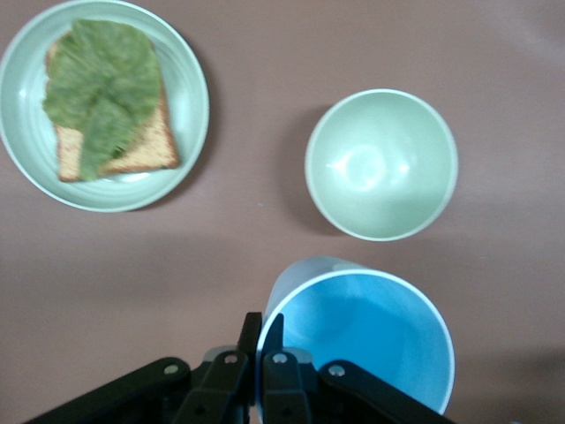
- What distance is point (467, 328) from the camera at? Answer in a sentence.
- Its depth is about 0.37 metres.
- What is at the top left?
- It is a light green plate with a slice of bread and a green leaf on it.
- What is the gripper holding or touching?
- The gripper is grasping the rim of a blue cup.
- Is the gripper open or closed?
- The gripper is closed on the thin wall of a cup.
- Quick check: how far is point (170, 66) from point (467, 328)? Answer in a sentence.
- The distance is about 0.42 metres.
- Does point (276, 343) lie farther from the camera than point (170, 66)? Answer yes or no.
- no
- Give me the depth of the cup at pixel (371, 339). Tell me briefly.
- About 0.18 metres from the camera.
